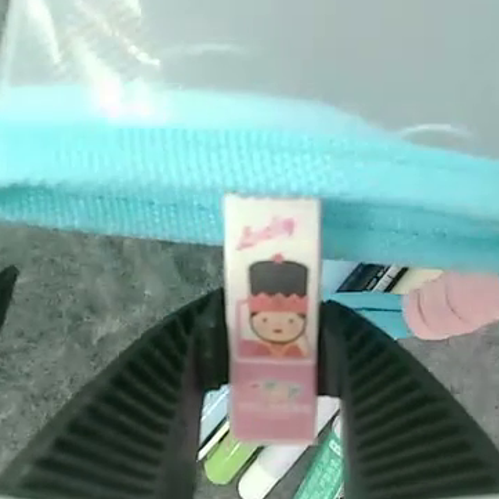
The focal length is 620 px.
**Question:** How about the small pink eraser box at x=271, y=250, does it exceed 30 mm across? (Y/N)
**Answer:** N

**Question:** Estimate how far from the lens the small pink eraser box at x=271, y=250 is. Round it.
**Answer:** 11 cm

